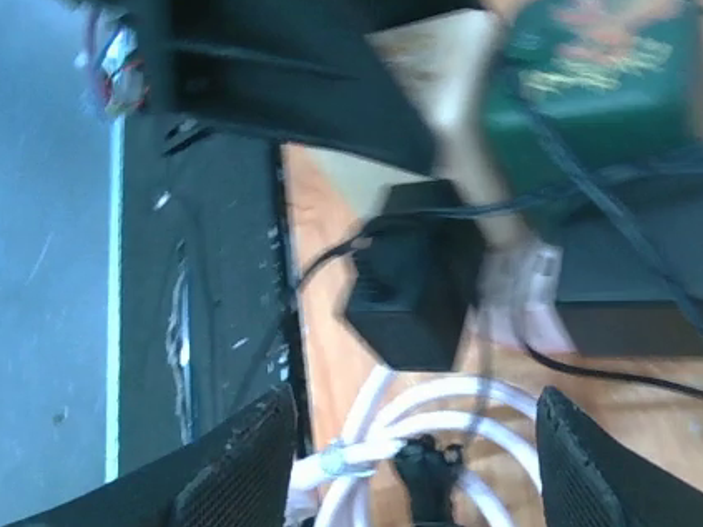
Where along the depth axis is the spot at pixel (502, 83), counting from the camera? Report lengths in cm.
About 19.3 centimeters from the camera.

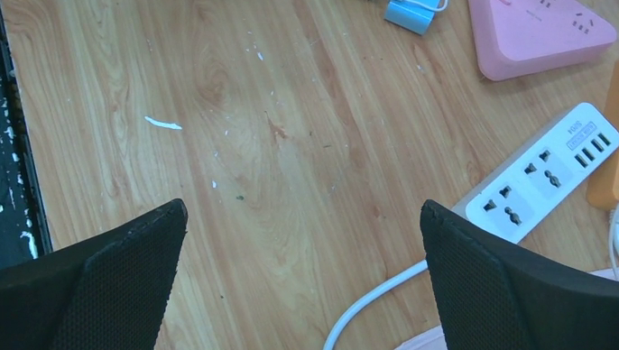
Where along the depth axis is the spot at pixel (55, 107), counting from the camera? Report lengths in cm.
About 33.9 centimeters from the camera.

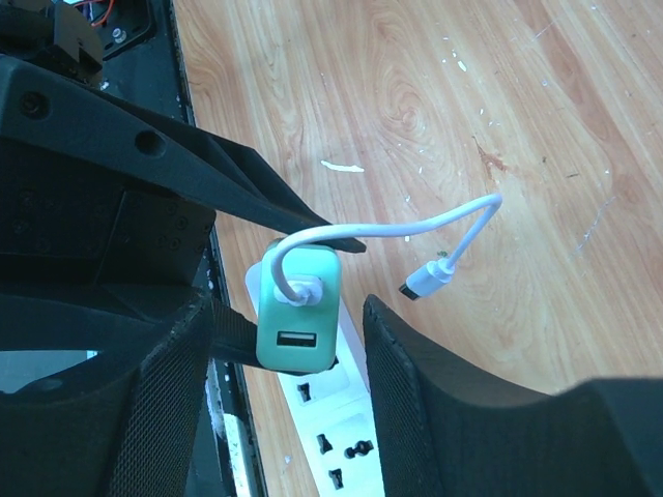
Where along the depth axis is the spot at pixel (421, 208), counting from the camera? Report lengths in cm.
About 29.5 centimeters from the camera.

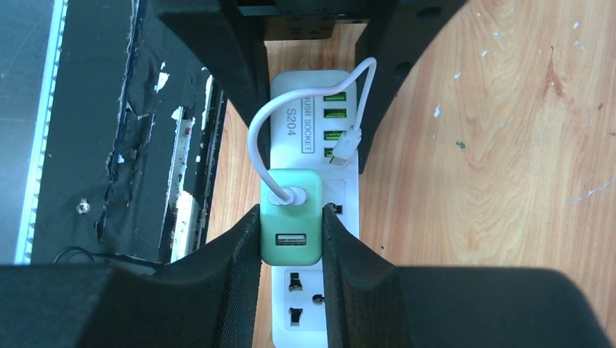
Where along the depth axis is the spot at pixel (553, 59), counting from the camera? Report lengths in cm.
About 18.9 centimeters from the camera.

